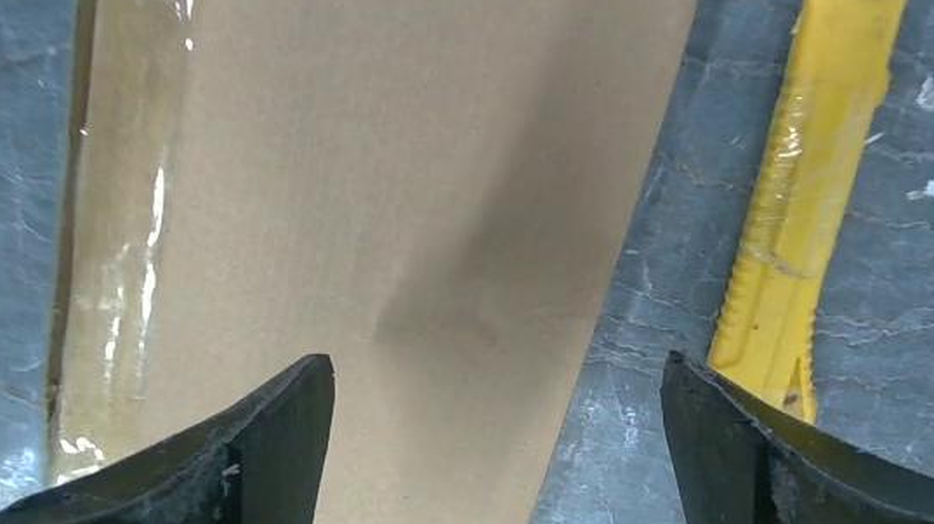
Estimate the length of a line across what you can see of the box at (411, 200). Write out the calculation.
True size: about 13.4 cm
Edges: (77, 112), (616, 254)
Size in the image = sqrt((616 - 77)^2 + (254 - 112)^2) = 557 px
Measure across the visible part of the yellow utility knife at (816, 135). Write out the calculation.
True size: about 2.2 cm
Edges: (772, 126), (863, 146)
Size in the image = sqrt((863 - 772)^2 + (146 - 126)^2) = 93 px
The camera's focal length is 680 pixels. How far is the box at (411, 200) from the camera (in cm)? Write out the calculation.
Distance from the camera = focal length * true size / size in the image = 680 * 13.4 / 557 = 16.4 cm
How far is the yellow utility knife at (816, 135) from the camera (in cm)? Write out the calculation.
Distance from the camera = focal length * true size / size in the image = 680 * 2.2 / 93 = 16.1 cm
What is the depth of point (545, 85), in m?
0.15
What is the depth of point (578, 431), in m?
0.21
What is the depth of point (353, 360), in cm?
17.3
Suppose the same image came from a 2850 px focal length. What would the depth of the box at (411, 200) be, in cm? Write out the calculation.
Distance from the camera = focal length * true size / size in the image = 2850 * 13.4 / 557 = 68.6 cm
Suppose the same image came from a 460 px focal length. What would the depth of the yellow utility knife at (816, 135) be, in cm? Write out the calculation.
Distance from the camera = focal length * true size / size in the image = 460 * 2.2 / 93 = 10.9 cm
